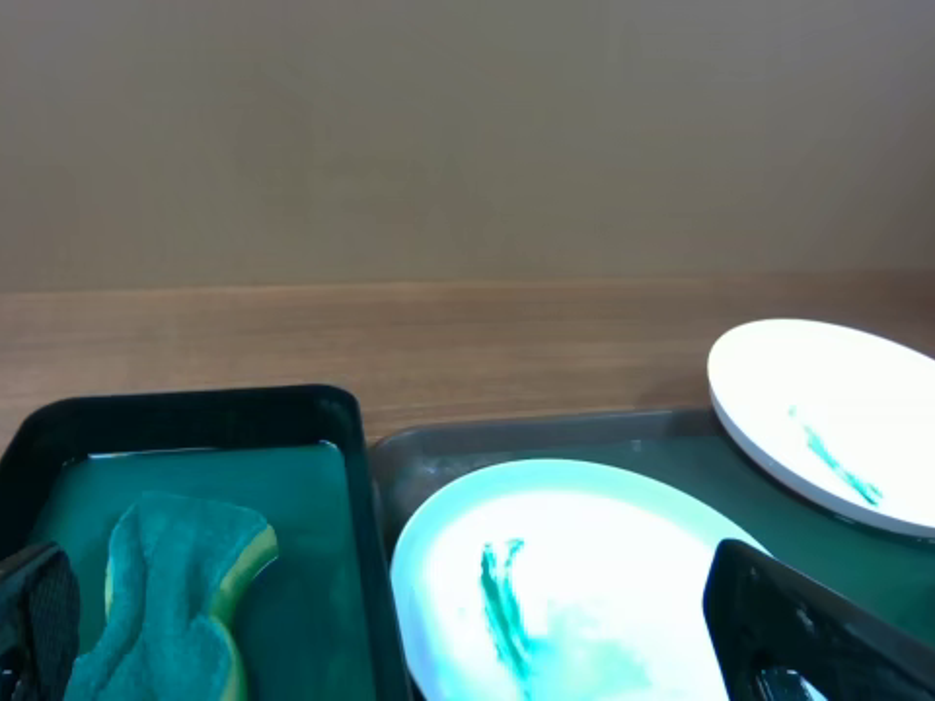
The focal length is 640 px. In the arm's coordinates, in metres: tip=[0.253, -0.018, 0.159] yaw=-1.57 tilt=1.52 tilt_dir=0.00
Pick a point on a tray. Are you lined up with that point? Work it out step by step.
Tray: at (891, 571)
Where the gripper would land if lowered straight down: below the image
Error right in the image ≈ 0.259 m
Error up in the image ≈ 0.160 m
Image right, in the arm's axes = (cos(yaw), sin(yaw)) = (cos(-1.57), sin(-1.57)) = (0.001, -1.000)
Image up, in the arm's axes = (-sin(yaw), cos(yaw)) = (1.000, 0.001)
Move = error right × image right + error up × image up = 0.259 × (0.001, -1.000) + 0.160 × (1.000, 0.001) = (0.160, -0.259) m
Goal = tip + move = (0.253, -0.018) + (0.160, -0.259) = (0.413, -0.277) m
Length of the move = √(0.160² + (-0.259)²) = 0.304 m
Lined up (within 0.02 m)? 0.304 ≥ 0.02, so no
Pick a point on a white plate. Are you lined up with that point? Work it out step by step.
White plate: at (610, 561)
Where the gripper would land if lowered straight down: below the image
Error right in the image ≈ 0.113 m
Error up in the image ≈ 0.157 m
Image right, in the arm's axes = (cos(yaw), sin(yaw)) = (cos(-1.57), sin(-1.57)) = (0.001, -1.000)
Image up, in the arm's axes = (-sin(yaw), cos(yaw)) = (1.000, 0.001)
Move = error right × image right + error up × image up = 0.113 × (0.001, -1.000) + 0.157 × (1.000, 0.001) = (0.157, -0.113) m
Goal = tip + move = (0.253, -0.018) + (0.157, -0.113) = (0.410, -0.131) m
Length of the move = √(0.157² + (-0.113)²) = 0.193 m
Lined up (within 0.02 m)? 0.193 ≥ 0.02, so no
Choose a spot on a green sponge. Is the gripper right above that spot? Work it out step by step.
Green sponge: at (193, 546)
Where the gripper would land if lowered straight down: below the image
Error right in the image ≈ -0.083 m
Error up in the image ≈ 0.132 m
Image right, in the arm's axes = (cos(yaw), sin(yaw)) = (cos(-1.57), sin(-1.57)) = (0.001, -1.000)
Image up, in the arm's axes = (-sin(yaw), cos(yaw)) = (1.000, 0.001)
Move = error right × image right + error up × image up = -0.083 × (0.001, -1.000) + 0.132 × (1.000, 0.001) = (0.132, 0.083) m
Goal = tip + move = (0.253, -0.018) + (0.132, 0.083) = (0.385, 0.065) m
Length of the move = √(0.132² + 0.083²) = 0.156 m
Lined up (within 0.02 m)? 0.156 ≥ 0.02, so no
